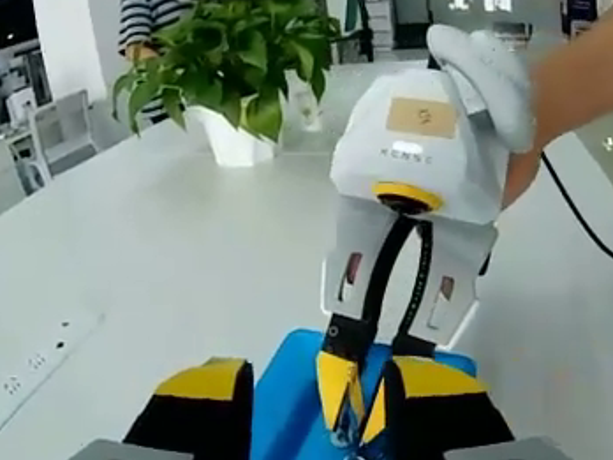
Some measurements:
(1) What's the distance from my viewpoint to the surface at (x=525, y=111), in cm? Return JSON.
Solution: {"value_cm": 11.2}
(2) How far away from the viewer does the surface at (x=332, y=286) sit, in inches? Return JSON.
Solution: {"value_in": 7.7}
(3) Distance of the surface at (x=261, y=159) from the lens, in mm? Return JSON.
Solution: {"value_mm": 669}
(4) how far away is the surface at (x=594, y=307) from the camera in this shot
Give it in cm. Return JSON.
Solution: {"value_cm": 25.3}
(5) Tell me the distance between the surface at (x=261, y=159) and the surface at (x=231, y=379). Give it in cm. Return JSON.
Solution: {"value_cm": 60.1}
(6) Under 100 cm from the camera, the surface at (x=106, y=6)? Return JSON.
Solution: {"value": false}
